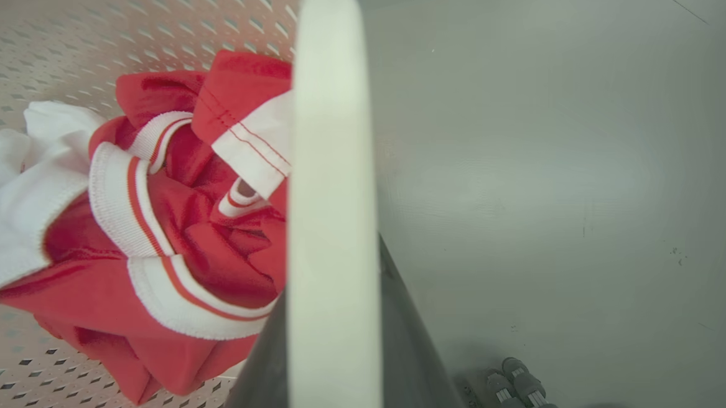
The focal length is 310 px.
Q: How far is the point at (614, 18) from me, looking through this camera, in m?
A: 0.281
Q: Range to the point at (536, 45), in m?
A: 0.284
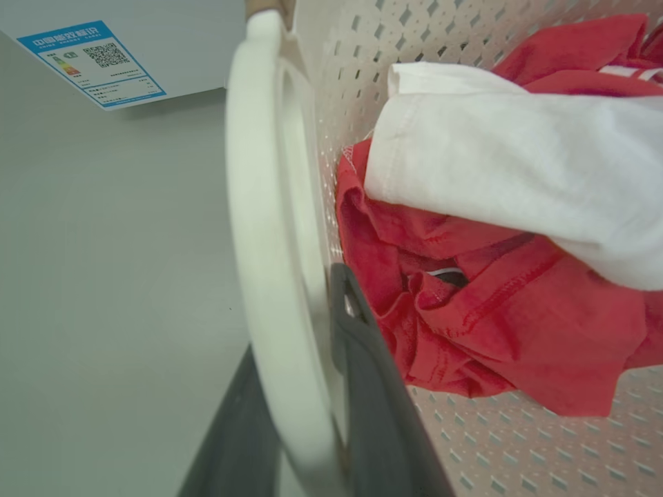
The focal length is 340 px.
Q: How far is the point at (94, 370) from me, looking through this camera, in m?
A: 0.219
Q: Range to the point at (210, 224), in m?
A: 0.234
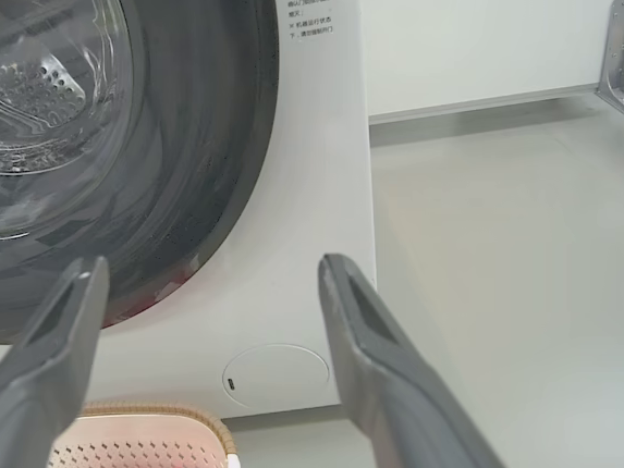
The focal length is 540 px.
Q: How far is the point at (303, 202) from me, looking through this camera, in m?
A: 0.459
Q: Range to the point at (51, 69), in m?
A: 0.406
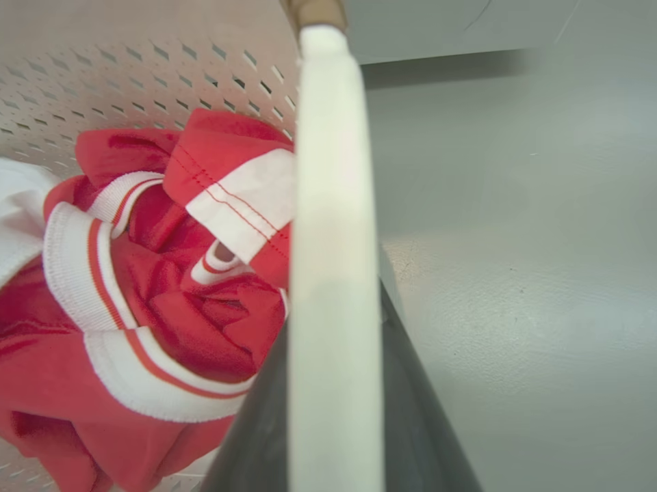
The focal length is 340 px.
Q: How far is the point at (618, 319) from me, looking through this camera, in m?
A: 0.172
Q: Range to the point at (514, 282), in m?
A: 0.192
